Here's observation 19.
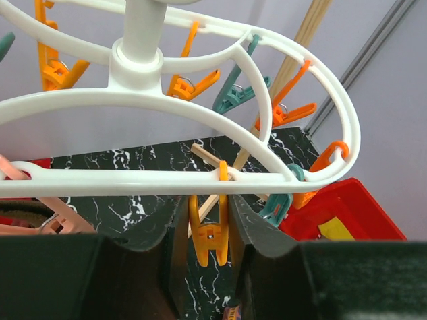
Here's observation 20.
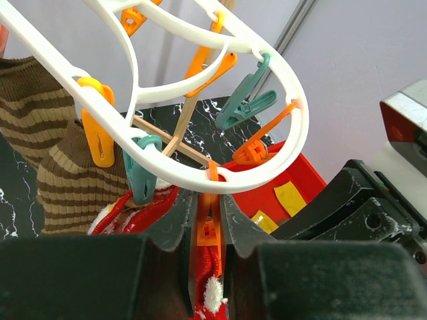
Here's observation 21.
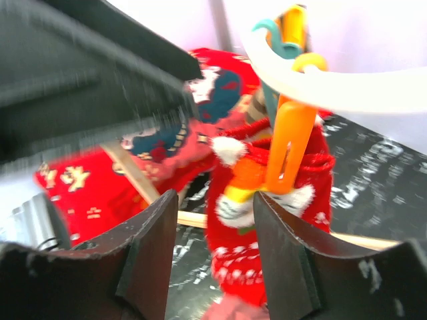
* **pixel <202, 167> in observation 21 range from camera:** 62.1 cm.
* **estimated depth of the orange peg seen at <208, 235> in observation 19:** 13.3 cm.
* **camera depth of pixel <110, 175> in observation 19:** 10.9 cm.
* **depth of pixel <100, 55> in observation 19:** 13.9 cm.
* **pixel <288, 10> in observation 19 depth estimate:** 52.7 cm.
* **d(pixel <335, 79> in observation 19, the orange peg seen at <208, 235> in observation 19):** 14.8 cm.
